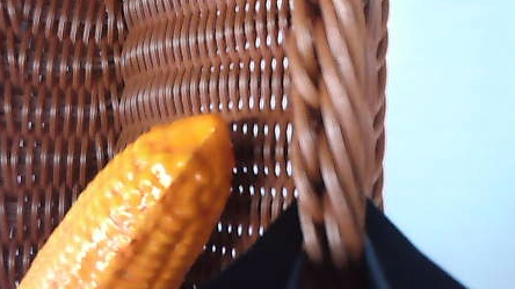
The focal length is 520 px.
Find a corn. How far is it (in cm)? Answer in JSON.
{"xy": [137, 219], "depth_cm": 15.8}
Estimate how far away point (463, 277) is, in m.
0.30
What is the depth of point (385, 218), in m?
0.11
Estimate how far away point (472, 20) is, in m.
0.37
